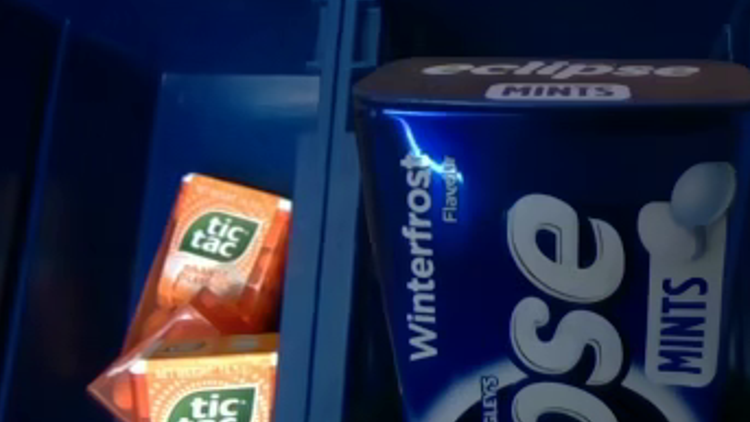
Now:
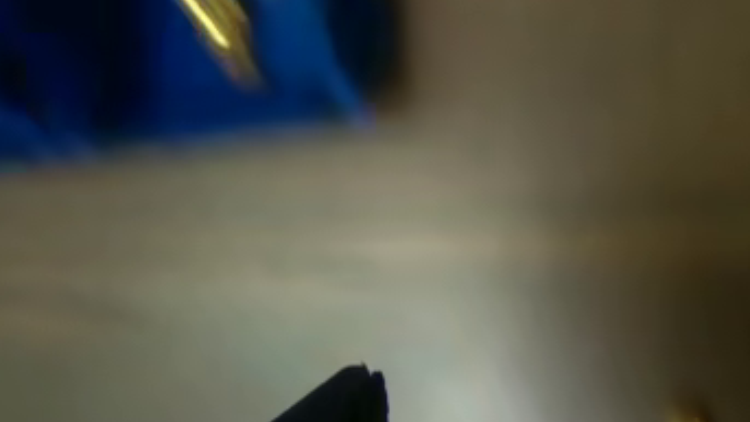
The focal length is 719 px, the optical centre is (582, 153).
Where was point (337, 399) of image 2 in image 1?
on the gripper
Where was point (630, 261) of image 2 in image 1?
out of view
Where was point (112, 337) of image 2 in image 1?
out of view
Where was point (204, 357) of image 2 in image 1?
out of view
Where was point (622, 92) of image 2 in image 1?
out of view
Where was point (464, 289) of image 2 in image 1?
out of view
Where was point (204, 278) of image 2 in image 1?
out of view
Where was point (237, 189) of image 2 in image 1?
out of view
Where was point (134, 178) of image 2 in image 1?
out of view
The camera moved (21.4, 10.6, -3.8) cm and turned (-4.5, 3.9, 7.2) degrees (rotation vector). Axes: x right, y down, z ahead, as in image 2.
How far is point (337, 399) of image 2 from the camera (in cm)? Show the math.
Same point in image 1: it moves with the camera, so can't triangulate
Depth by eye ≈ 8.3 cm
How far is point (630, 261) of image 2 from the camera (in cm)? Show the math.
Same point in image 1: out of view, so can't triangulate
Depth by eye ≈ 25.6 cm
